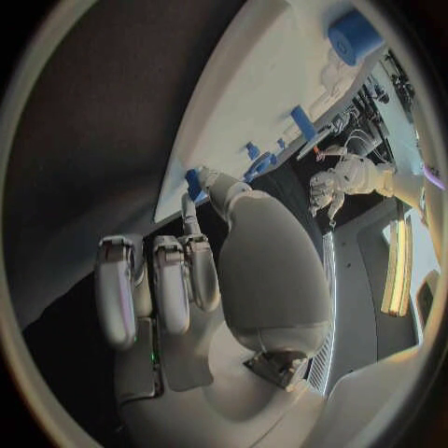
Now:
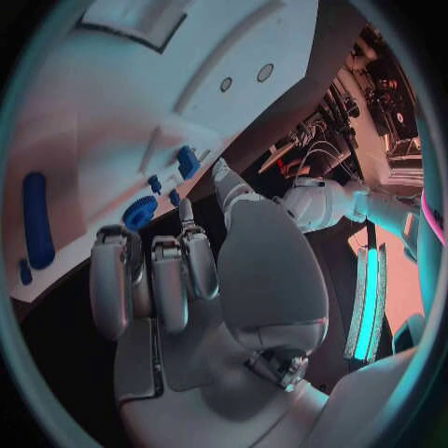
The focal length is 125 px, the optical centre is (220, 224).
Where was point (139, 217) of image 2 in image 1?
[262, 166]
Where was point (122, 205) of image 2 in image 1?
[263, 152]
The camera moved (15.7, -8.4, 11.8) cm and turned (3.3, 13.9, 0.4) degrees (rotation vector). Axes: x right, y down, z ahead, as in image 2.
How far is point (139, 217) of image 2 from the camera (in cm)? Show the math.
Same point in image 1: (262, 166)
Lens distortion: too large to triangulate
Depth ~ 17.4 cm
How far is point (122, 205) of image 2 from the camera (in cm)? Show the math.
Same point in image 1: (263, 152)
Lens distortion: too large to triangulate
Depth ~ 13.5 cm
